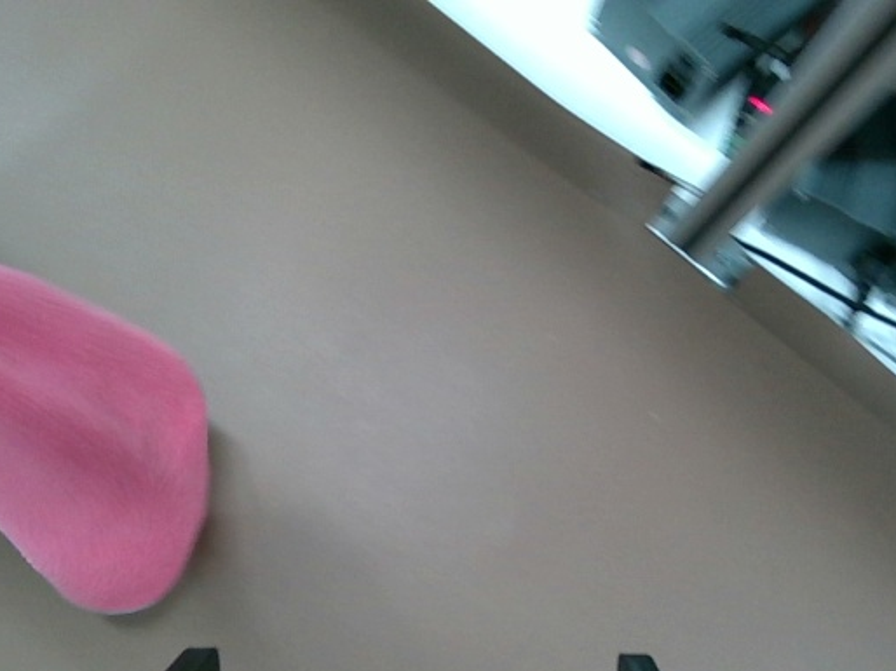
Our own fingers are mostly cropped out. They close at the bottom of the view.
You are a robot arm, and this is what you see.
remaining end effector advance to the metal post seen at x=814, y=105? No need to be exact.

Approximately 23 cm.

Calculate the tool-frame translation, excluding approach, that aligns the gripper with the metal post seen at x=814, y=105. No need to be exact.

Right by 20 cm / up by 21 cm.

